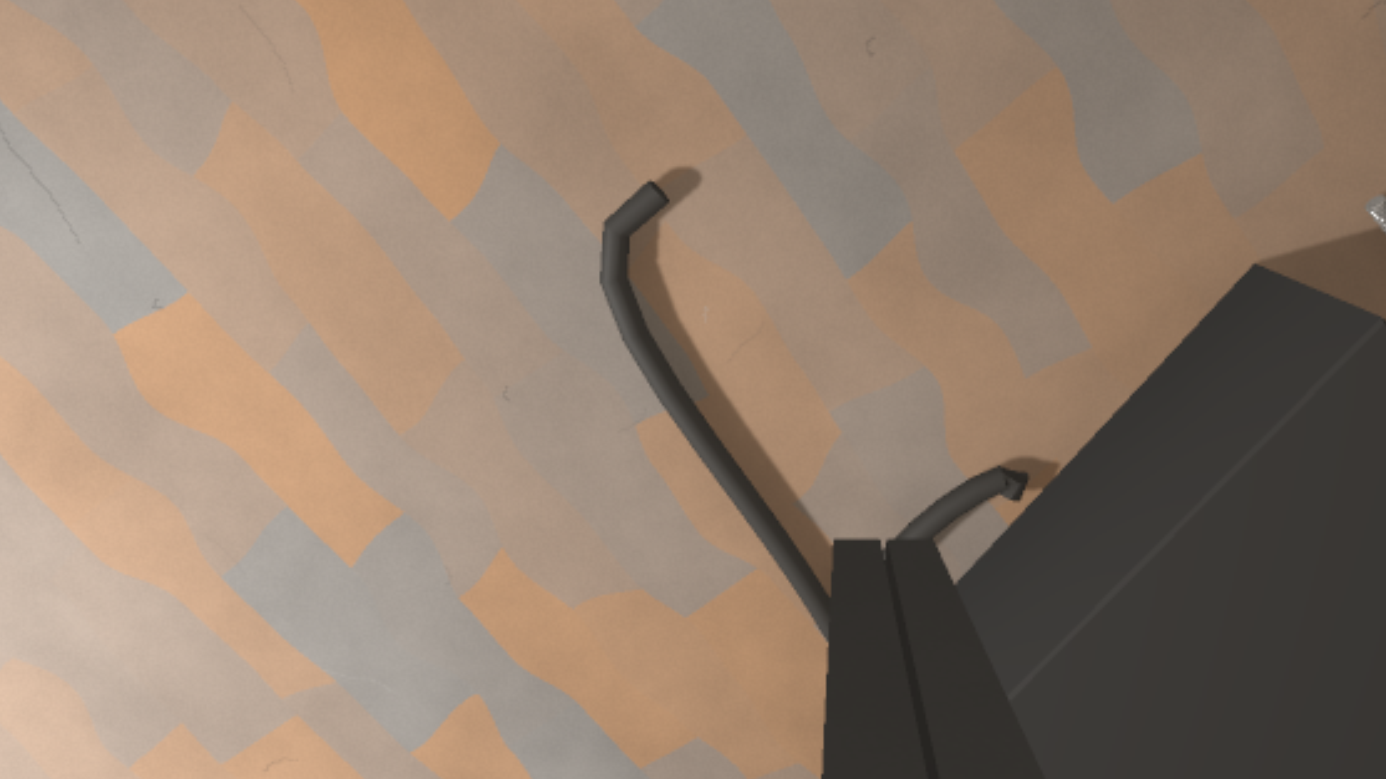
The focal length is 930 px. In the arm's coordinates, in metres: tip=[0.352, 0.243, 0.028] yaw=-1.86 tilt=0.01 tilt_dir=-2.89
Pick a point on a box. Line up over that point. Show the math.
Box: pixel (1374, 670)
Going straight down, the gripper lands at: (849, 364)
Offset right in the image ≈ 0.109 m
Offset up in the image ≈ -0.052 m
Image right, in the arm's axes = (cos(yaw), sin(yaw)) = (cos(-1.86), sin(-1.86)) = (-0.285, -0.958)
Image up, in the arm's axes = (-sin(yaw), cos(yaw)) = (0.958, -0.285)
Move = offset right × image right + offset up × image up = 0.109 × (-0.285, -0.958) + (-0.052) × (0.958, -0.285) = (-0.081, -0.090) m
Target = tip + move = (0.352, 0.243) + (-0.081, -0.090) = (0.271, 0.153) m
Length of the move = √((-0.081)² + (-0.090)²) = 0.121 m
Lined up before the move (within 0.02 m)? 0.121 ≥ 0.02, so no
